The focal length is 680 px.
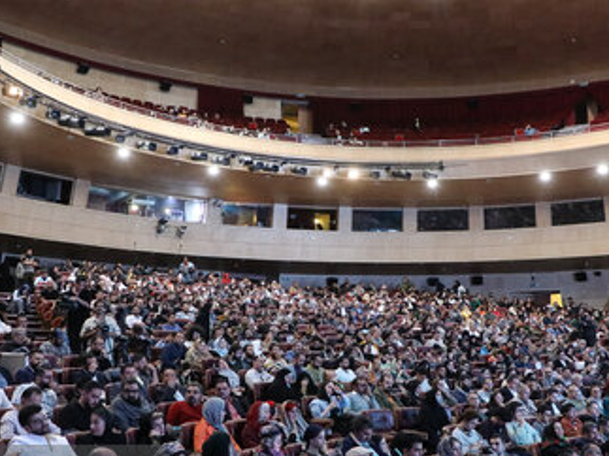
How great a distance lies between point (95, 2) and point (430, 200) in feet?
32.3

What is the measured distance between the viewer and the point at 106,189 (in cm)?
1751

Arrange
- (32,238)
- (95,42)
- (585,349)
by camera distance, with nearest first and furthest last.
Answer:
1. (585,349)
2. (32,238)
3. (95,42)

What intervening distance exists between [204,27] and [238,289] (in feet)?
25.7

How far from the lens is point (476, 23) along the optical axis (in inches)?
697

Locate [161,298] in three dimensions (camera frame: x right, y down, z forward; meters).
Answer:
(-2.39, 1.20, 11.42)

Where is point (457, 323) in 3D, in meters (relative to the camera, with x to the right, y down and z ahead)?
(2.99, 1.87, 13.04)

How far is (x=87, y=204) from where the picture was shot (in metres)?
17.0

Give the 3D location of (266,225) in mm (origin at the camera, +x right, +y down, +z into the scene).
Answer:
(-1044, -58, 19145)

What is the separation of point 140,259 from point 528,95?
1214 cm

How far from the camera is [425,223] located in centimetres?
1921

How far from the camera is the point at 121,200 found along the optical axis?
17671mm

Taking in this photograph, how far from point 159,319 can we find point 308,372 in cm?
324

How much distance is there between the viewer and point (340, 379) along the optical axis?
747cm

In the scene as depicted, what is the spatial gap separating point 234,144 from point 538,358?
9.57 m

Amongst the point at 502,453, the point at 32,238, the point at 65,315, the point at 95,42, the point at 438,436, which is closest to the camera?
the point at 502,453

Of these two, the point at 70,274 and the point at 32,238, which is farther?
the point at 32,238

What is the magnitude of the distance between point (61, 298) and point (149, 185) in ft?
28.1

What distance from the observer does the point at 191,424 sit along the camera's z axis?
4742 millimetres

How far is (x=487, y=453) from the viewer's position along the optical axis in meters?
4.62

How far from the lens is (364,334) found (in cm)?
1050

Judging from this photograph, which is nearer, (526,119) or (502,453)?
(502,453)

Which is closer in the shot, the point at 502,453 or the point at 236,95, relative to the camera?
the point at 502,453
